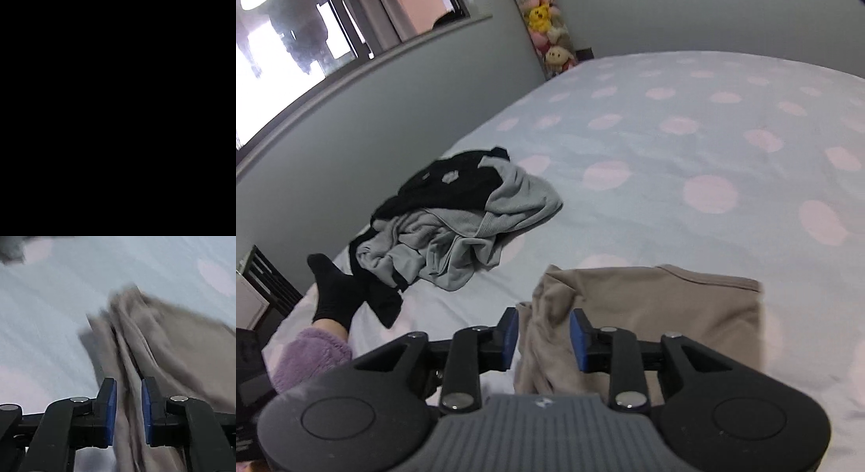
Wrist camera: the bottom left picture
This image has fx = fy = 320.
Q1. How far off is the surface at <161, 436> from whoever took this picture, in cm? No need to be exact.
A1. Approximately 10 centimetres

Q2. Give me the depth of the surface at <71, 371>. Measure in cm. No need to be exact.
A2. Approximately 22 centimetres

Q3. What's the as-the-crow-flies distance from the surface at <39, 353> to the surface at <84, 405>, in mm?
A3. Approximately 129 millimetres

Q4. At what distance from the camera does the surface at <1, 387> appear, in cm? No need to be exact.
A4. Approximately 19 centimetres

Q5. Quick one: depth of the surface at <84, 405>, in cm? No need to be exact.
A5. Approximately 10 centimetres

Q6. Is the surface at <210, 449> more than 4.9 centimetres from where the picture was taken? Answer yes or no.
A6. Yes

